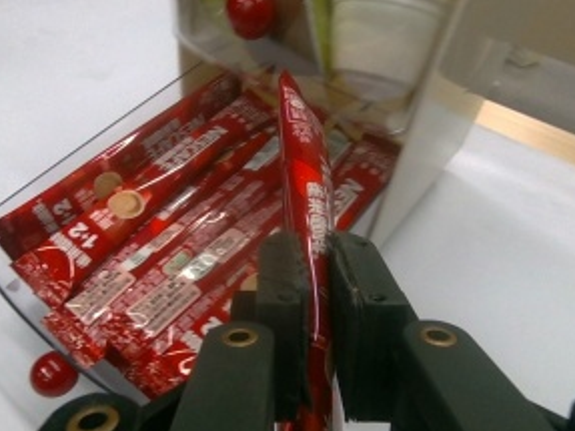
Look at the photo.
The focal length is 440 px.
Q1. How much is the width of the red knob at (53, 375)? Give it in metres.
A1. Approx. 0.016 m.

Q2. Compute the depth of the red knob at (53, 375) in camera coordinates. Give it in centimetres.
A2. Approx. 15.8 cm.

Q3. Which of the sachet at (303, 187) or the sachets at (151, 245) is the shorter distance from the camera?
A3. The sachet.

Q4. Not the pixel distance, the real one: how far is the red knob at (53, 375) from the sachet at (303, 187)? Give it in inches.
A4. Approx. 4.5 in.

